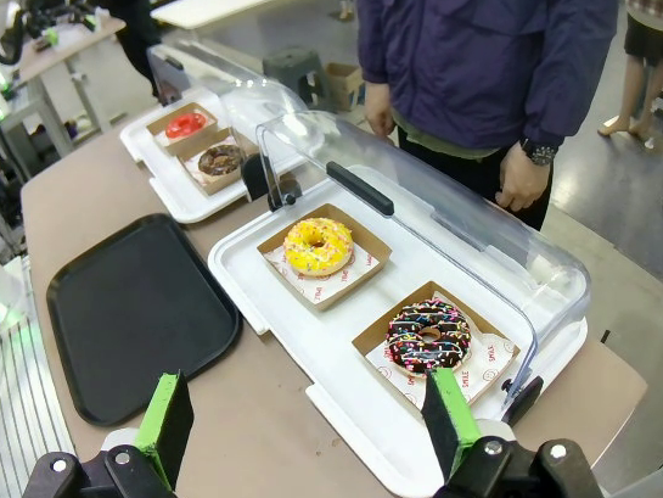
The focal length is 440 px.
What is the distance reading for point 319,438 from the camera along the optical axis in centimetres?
44.1

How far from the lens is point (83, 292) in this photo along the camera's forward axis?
2.079ft

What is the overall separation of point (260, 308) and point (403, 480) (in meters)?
0.273

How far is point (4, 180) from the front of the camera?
6.540 ft

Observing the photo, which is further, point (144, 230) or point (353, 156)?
point (144, 230)

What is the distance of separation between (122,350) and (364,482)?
0.361 m

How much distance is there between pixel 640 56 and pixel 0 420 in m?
2.297

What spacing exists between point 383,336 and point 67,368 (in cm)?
43.2

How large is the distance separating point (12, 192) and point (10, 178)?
0.093 meters

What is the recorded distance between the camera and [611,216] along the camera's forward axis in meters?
1.532

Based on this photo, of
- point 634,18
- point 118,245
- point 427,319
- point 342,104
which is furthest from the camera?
point 342,104

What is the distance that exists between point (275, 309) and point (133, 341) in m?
0.205

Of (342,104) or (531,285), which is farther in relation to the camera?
(342,104)

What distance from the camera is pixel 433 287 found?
50.2 centimetres

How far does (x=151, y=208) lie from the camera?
74.1 centimetres

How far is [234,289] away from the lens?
0.560m

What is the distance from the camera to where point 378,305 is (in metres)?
0.533

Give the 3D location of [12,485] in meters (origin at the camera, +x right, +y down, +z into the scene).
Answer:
(-0.487, 0.363, 0.481)

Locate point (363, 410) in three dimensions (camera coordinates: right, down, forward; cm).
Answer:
(3.3, 16.8, 43.9)

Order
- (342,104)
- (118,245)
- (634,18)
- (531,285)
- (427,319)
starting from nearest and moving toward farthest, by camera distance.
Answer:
(531,285), (427,319), (118,245), (634,18), (342,104)

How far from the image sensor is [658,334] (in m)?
1.150

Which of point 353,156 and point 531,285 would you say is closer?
point 531,285

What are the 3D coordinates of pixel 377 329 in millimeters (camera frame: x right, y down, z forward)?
(51, 88, 479)
